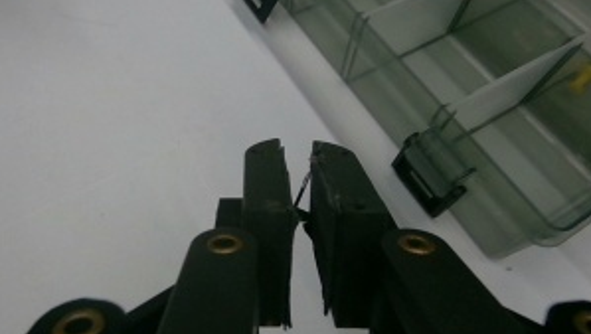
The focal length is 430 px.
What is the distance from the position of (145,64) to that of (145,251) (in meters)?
0.090

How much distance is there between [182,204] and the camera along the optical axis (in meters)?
0.168

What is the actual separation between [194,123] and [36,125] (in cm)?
6.9

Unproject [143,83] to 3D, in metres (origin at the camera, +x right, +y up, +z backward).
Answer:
(-0.070, 0.038, -0.191)

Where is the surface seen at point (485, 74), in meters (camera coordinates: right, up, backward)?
(0.088, 0.044, -0.207)

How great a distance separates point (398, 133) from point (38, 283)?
150mm

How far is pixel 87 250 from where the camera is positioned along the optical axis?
0.516ft

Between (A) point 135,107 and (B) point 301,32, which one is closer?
(A) point 135,107

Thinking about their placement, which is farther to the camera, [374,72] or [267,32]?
[267,32]

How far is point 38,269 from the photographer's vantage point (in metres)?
0.153

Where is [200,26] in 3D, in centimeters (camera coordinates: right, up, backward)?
(-4.7, 7.0, -20.9)

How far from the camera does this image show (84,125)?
0.180 m

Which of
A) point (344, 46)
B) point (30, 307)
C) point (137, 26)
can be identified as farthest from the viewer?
point (137, 26)

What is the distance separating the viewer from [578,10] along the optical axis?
0.227 m

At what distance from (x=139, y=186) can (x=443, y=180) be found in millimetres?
115

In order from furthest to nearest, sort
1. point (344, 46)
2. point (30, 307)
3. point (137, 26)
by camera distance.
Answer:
point (137, 26), point (344, 46), point (30, 307)

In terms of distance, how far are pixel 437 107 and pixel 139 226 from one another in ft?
0.385

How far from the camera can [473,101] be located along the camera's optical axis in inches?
6.03

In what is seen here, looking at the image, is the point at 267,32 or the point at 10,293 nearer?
the point at 10,293

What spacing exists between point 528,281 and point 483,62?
100 mm

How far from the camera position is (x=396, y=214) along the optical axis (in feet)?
0.569

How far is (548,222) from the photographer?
130mm

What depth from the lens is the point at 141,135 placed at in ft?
0.590
